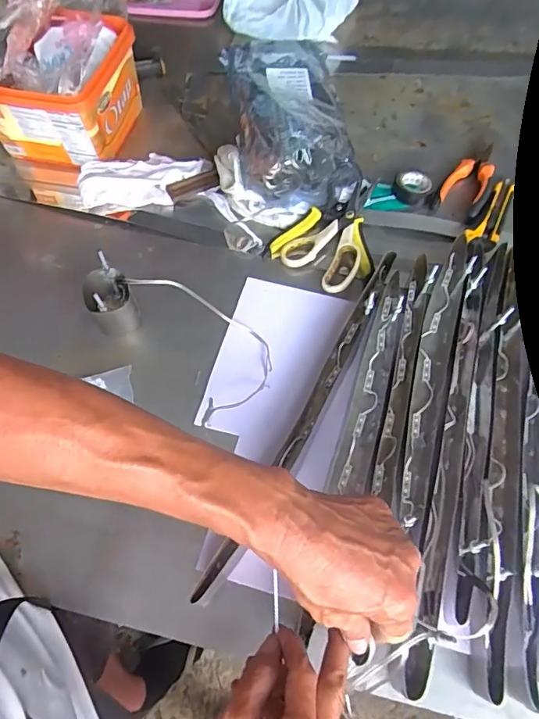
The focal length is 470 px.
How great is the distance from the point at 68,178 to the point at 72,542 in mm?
511

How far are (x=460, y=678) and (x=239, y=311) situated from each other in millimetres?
423

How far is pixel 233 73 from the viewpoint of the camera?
0.75 metres

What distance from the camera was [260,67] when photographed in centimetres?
75.7

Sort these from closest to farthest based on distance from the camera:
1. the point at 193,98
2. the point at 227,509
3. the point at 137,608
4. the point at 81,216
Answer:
the point at 227,509 → the point at 137,608 → the point at 81,216 → the point at 193,98

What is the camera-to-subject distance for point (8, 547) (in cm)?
46.5

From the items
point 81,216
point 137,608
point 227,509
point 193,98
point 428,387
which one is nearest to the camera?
point 227,509

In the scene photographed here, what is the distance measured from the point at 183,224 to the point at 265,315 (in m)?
0.19

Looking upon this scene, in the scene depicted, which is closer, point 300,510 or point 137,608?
point 300,510

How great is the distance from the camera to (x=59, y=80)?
24.50 inches

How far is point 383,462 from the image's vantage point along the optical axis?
1.585ft

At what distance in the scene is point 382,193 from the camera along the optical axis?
64.9cm

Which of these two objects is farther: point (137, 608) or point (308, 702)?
point (137, 608)

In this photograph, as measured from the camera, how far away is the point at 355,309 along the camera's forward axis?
0.55 m

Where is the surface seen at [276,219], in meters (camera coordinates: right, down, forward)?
(0.010, -0.186, 0.633)

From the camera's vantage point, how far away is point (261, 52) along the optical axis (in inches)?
28.99

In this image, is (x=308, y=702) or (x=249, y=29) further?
(x=249, y=29)

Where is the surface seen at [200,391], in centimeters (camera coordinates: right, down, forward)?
(-7.8, 3.6, 53.5)

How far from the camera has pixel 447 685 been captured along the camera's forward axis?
40.8cm

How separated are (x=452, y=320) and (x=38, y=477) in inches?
18.25

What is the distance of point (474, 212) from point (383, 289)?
0.572 feet

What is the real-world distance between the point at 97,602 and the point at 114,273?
0.35 meters

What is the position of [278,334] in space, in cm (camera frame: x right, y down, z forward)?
(1.1, -2.9, 55.6)
